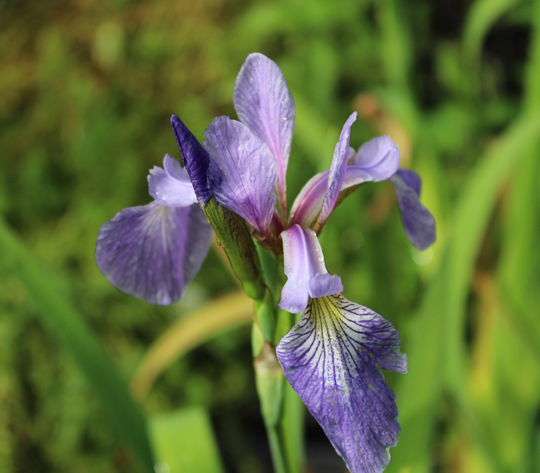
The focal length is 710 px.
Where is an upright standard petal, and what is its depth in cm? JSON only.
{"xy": [266, 108], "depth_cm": 18.4}
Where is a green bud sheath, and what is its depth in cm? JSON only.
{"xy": [237, 248], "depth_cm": 17.1}
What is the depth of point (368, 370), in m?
0.162
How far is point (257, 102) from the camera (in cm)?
18.5
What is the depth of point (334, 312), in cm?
16.8
